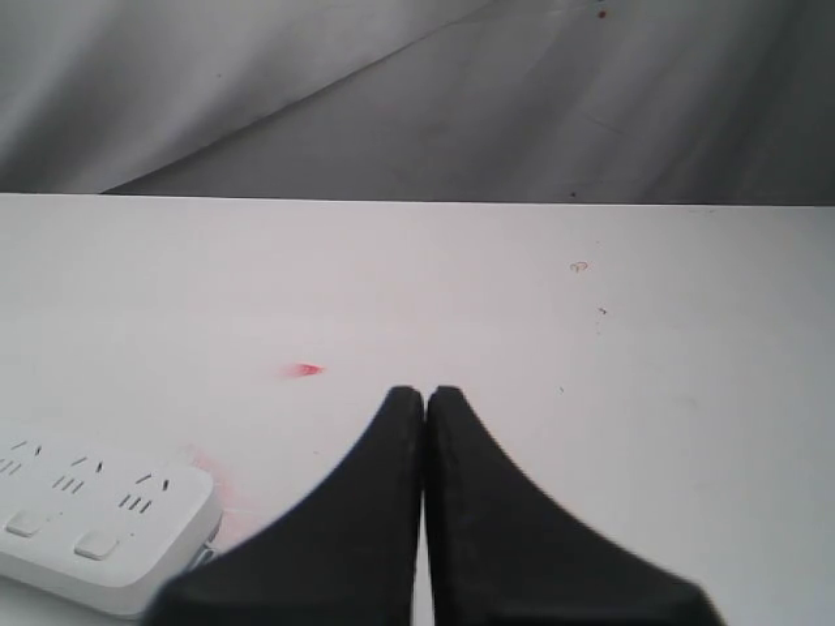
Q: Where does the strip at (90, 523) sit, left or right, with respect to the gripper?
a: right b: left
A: b
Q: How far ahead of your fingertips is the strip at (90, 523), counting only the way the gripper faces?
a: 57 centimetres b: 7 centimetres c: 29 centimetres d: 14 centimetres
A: d
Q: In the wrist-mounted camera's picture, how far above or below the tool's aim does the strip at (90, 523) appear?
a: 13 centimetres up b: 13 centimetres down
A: b
